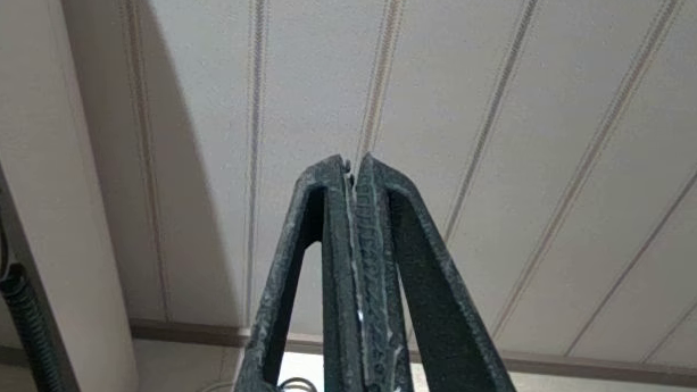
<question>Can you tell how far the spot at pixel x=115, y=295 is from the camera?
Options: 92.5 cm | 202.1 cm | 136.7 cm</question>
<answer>92.5 cm</answer>
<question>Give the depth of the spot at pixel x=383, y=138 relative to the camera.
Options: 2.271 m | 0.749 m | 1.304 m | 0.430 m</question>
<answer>0.749 m</answer>
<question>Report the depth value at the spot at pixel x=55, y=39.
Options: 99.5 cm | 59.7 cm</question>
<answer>59.7 cm</answer>
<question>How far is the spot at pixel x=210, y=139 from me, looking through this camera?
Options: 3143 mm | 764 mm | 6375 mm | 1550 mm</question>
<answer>764 mm</answer>
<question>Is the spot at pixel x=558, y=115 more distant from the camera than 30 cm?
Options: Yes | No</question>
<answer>Yes</answer>
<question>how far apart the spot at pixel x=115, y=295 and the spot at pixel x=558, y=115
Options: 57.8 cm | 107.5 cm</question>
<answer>57.8 cm</answer>
